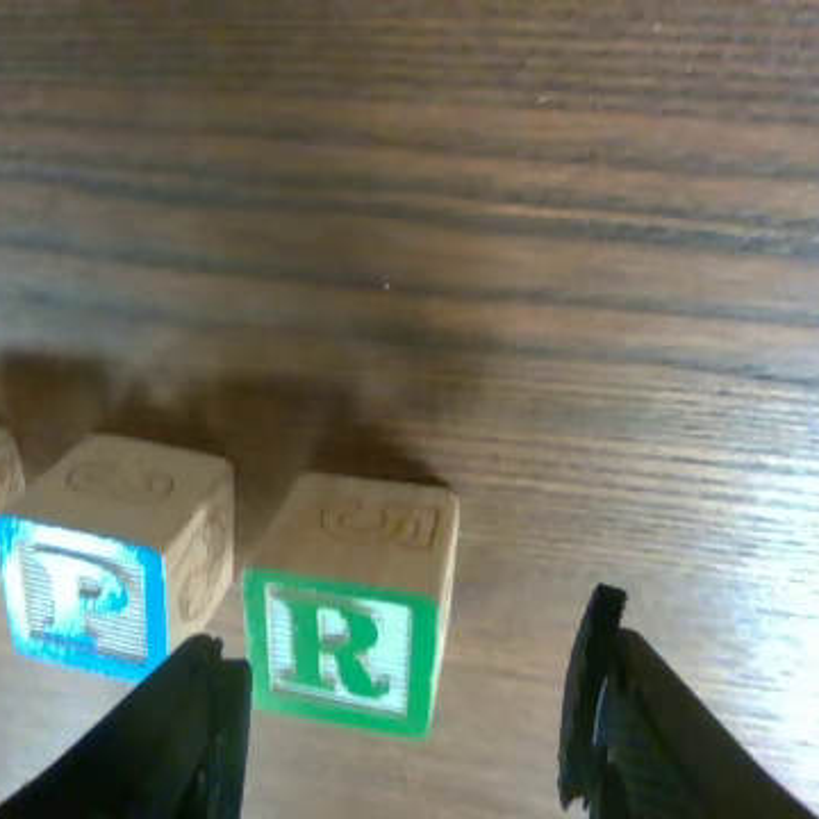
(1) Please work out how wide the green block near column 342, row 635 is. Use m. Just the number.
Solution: 0.030
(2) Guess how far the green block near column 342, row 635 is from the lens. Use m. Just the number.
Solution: 0.112
